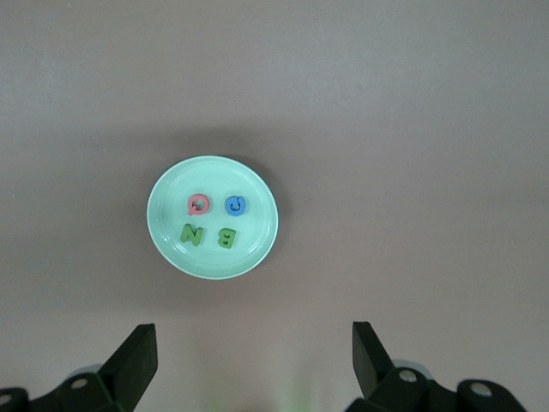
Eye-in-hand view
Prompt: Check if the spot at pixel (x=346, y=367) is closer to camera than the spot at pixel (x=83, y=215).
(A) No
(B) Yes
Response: (A)

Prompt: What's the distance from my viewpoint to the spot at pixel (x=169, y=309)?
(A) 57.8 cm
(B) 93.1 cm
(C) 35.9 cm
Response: (A)

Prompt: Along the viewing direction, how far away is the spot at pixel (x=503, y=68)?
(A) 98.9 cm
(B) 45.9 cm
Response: (B)

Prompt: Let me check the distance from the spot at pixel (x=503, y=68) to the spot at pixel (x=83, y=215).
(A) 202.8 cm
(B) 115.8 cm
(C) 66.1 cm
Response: (C)

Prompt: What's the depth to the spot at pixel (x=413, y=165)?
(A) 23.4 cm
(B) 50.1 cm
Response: (B)

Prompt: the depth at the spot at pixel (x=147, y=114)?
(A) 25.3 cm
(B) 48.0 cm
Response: (B)

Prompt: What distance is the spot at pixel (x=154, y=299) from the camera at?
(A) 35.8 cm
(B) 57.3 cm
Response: (B)

